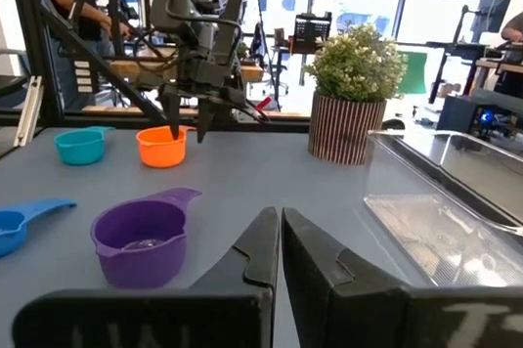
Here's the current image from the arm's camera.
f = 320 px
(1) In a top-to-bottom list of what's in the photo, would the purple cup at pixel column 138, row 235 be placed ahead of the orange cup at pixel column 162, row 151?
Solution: no
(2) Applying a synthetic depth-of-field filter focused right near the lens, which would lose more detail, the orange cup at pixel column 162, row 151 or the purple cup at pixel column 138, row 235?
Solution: the orange cup
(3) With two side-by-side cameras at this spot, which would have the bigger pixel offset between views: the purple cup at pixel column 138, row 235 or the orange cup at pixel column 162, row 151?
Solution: the purple cup
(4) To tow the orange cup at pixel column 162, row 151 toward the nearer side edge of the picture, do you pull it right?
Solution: no
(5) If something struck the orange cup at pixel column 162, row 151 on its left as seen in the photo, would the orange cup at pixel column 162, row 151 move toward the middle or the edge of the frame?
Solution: the middle
